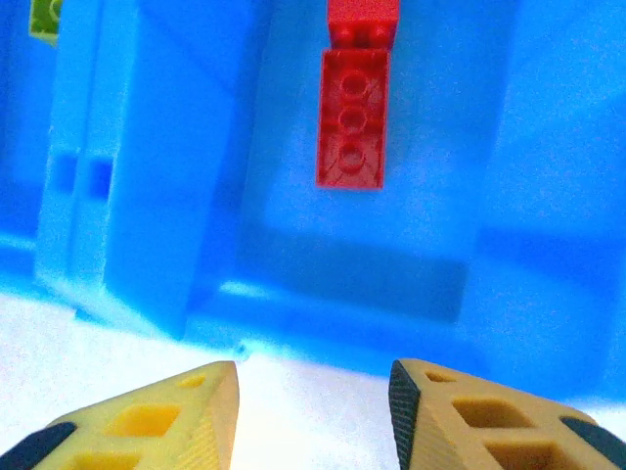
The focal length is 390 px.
What depth would a depth sensor at the camera report for the red lego brick @ (355, 73)? I need it in inches.
It's roughly 7.1 in from the lens.
Set the gripper width for the red lego brick @ (355, 73): how wide is it? I need it in inches.
About 1.2 in across.
Estimate the actual length of the red lego brick @ (355, 73). I need it in inches.
I'd say 2.5 in.
From this vantage point, how far off is the blue tray? I need it in inches.
Its depth is about 4.9 in.
